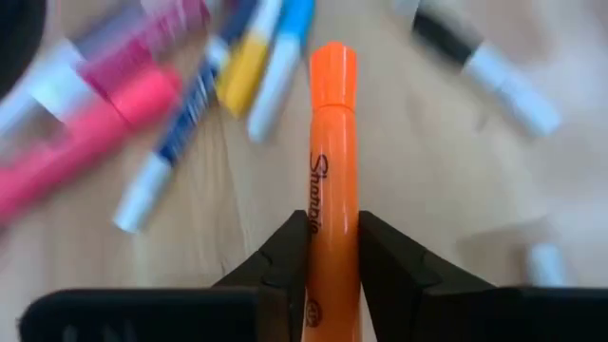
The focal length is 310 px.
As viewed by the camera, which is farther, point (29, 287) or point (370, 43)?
point (370, 43)

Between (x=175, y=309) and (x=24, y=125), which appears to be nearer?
(x=175, y=309)

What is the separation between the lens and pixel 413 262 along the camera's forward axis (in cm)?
6.9

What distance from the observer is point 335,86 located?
0.334ft

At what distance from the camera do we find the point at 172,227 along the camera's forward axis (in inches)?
5.02

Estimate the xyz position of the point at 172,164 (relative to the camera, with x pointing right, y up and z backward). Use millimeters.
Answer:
(-58, 4, -133)

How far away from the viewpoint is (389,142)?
0.143 meters

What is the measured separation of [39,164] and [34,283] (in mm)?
48

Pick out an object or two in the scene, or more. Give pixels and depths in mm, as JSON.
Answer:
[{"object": "orange Sharpie highlighter", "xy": [332, 162], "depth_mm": 95}]

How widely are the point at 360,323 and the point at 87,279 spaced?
0.107 meters

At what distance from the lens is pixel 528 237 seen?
0.134 metres

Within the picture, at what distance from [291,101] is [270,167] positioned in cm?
3.4

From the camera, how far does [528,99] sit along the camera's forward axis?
151 mm

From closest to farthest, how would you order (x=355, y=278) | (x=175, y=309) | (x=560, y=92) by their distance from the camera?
(x=175, y=309) < (x=355, y=278) < (x=560, y=92)

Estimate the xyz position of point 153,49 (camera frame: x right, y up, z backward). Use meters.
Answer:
(-0.074, 0.060, -0.148)

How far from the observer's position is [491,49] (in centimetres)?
16.0

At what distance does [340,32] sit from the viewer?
0.158m

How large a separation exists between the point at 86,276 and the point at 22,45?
0.116 metres
